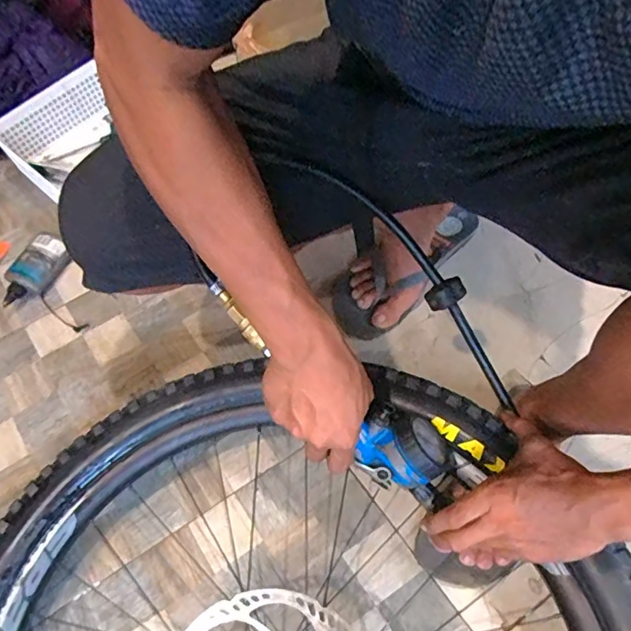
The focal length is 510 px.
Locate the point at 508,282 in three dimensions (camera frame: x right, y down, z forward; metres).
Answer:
(0.284, -0.043, 0.761)

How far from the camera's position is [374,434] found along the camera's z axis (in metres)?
0.464

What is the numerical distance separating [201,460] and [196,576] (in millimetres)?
141

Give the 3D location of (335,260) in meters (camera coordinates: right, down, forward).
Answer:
(0.029, -0.075, 0.771)

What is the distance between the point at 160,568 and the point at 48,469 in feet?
0.554

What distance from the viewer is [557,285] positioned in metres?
0.743

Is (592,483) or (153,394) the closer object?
(592,483)

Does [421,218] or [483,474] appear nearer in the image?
[483,474]

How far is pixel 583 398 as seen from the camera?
442mm

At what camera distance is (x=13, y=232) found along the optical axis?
0.867 meters

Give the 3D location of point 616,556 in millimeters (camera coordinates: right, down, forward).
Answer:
(268, 215, 425)

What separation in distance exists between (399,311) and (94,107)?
0.696 metres

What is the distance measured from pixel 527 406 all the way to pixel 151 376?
18.94 inches

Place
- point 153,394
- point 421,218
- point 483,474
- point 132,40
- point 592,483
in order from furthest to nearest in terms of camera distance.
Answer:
point 421,218
point 153,394
point 483,474
point 592,483
point 132,40

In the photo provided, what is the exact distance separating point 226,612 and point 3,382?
0.486 meters

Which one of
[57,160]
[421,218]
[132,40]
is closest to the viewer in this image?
[132,40]

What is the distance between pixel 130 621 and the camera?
0.518 meters

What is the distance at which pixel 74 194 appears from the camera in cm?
48.6

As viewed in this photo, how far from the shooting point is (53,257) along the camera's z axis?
794mm

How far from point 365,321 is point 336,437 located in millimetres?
315

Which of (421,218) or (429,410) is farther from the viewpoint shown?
(421,218)

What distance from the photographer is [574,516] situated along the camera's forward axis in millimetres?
407

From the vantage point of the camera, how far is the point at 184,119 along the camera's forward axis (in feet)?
1.153
